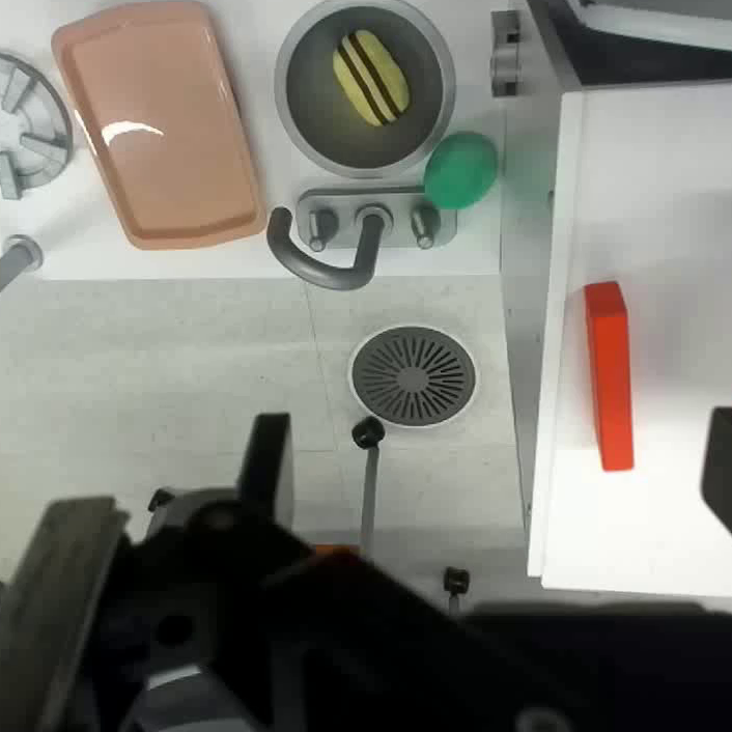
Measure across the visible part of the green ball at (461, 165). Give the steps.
True size: about 6.6 cm
Edge pixels: (461, 133), (461, 207)
Size in the image = 207 - 133 = 74 px
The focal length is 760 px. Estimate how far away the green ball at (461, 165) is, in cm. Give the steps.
Depth = focal length * true size / size in the image = 760 * 6.6 / 74 = 67.8 cm
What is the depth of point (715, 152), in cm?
31.5
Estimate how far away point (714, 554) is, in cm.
42.9
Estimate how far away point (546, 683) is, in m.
0.074
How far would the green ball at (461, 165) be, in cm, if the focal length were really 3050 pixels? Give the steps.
Depth = focal length * true size / size in the image = 3050 * 6.6 / 74 = 272.0 cm
